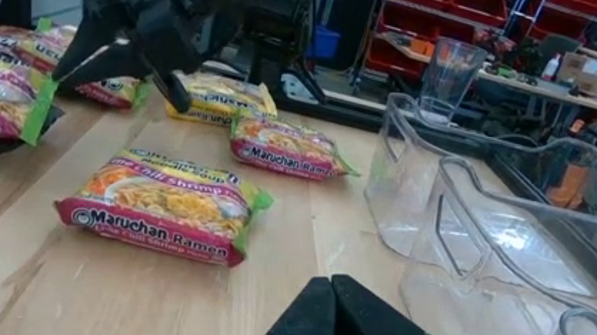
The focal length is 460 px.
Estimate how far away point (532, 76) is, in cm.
324.0
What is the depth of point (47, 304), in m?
0.265
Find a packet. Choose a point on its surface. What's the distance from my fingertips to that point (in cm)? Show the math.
Where the fingertips would meet: at (326, 294), depth ≈ 10.9 cm
Packet: at (173, 205), depth ≈ 32.5 cm
Forward = object depth - fingertip depth = 32.5 - 10.9 = 21.6 cm
Right of the fingertips ≈ -8.7 cm
Down from the fingertips ≈ -2.6 cm
Straight-line distance = sqrt(forward^2 + right^2 + down^2) = sqrt(21.6^2 + (-8.7)^2 + (-2.6)^2) = 23.4 cm
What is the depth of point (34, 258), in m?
0.293
